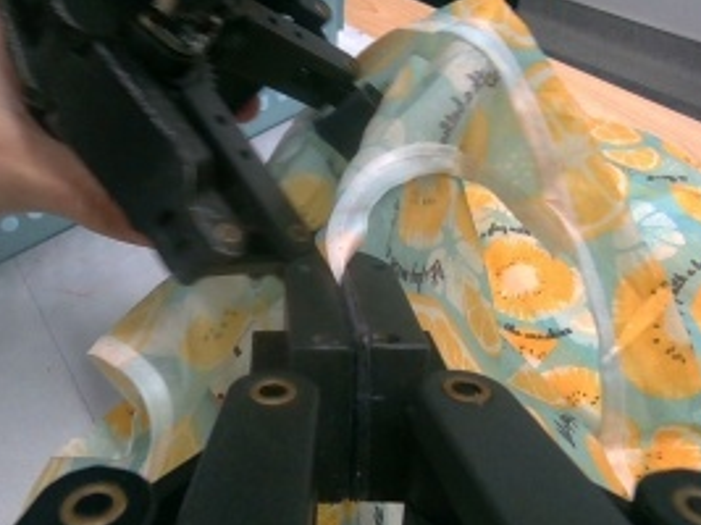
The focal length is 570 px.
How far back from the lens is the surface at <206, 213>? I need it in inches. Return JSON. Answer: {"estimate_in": 5.0}
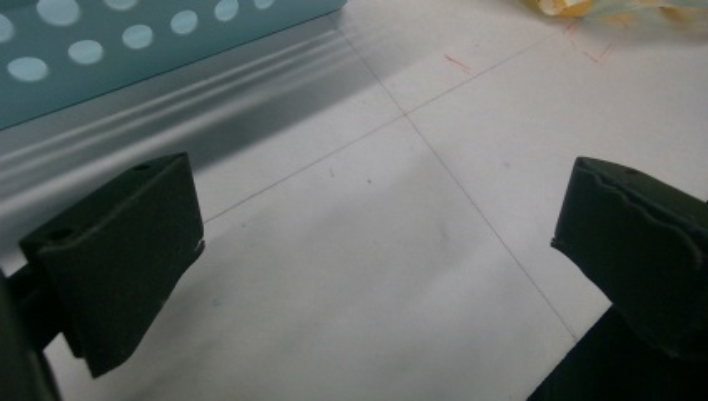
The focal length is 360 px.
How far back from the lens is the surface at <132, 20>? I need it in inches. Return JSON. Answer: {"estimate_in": 4.2}
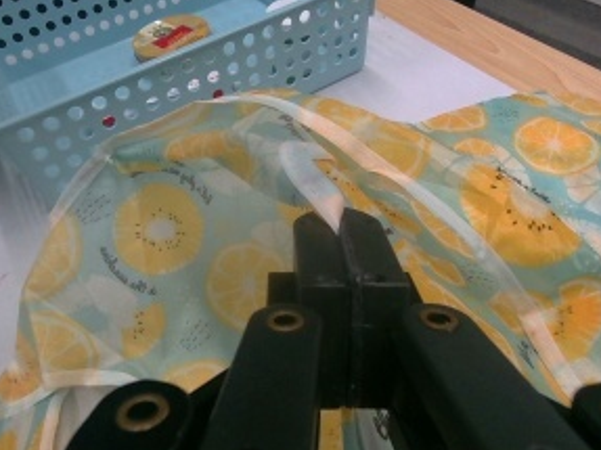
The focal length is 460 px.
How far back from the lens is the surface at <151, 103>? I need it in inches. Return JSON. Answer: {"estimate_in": 11.5}
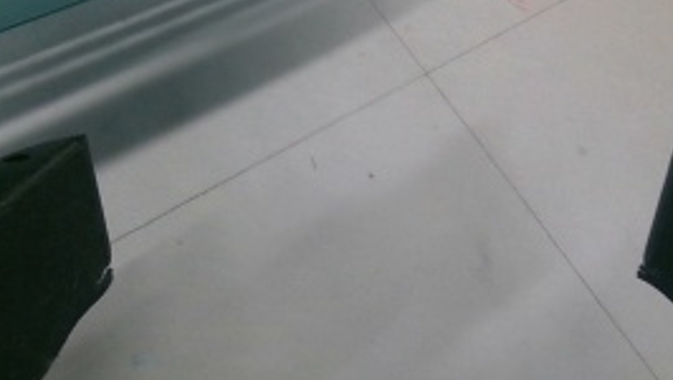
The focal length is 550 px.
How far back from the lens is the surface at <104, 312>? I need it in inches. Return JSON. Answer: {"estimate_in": 4.4}
